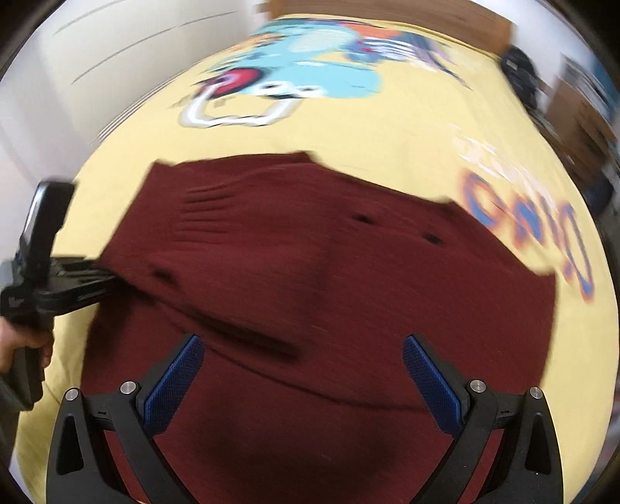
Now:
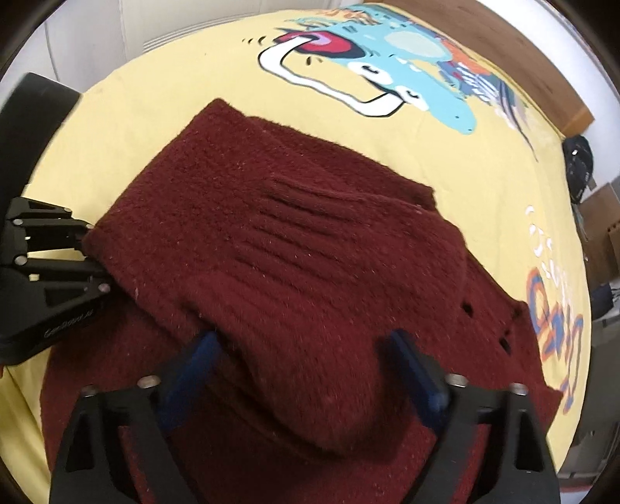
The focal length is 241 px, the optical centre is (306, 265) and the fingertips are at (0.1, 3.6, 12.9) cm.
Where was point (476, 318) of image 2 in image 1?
[380, 224]
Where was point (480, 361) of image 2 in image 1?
[394, 255]
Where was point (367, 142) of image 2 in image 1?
[265, 144]
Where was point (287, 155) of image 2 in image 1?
[199, 176]
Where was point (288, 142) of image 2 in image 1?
[201, 168]
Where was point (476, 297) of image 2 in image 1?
[374, 209]
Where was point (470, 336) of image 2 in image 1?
[371, 237]
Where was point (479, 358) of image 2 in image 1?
[391, 253]
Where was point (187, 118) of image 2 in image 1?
[140, 180]
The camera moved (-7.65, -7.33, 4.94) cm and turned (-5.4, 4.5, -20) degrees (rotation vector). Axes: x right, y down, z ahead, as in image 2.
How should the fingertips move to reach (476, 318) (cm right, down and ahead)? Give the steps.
In image 1: (380, 224)
Lens distortion: too large to triangulate
Depth ~ 15.6 cm
Right of the camera ~ 13.9 cm
Down from the camera ~ 4.3 cm
From the fingertips = (right, down, depth) - fingertips = (13.9, 4.3, 15.6) - (0.1, 3.6, 12.9) = (13.8, 0.7, 2.7) cm
Between the fingers? no
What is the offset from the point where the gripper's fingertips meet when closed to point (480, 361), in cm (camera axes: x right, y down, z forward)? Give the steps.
In image 1: (394, 255)
Lens distortion: too large to triangulate
Depth ~ 14.3 cm
Right of the camera ~ 13.9 cm
Down from the camera ~ 7.7 cm
From the fingertips = (right, down, depth) - fingertips = (13.9, 7.7, 14.3) - (0.1, 3.6, 12.9) = (13.8, 4.1, 1.4) cm
Between the fingers? no
